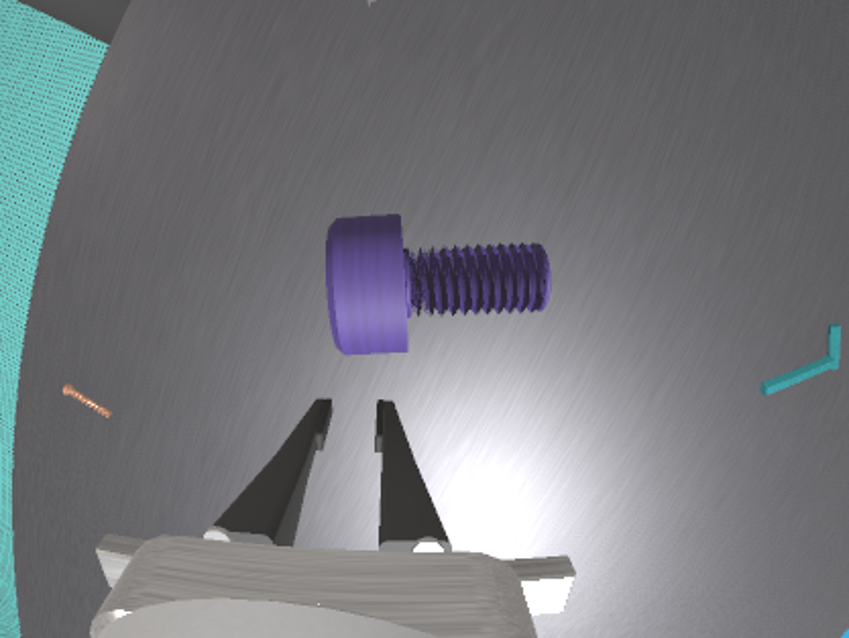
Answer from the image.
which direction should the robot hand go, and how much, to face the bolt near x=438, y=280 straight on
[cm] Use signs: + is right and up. +2.4, +4.3
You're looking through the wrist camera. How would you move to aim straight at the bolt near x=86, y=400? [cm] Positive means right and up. -10.4, -0.4
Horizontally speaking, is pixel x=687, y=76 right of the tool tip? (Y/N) Y
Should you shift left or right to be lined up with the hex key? right
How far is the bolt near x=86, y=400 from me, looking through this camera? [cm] 16.3
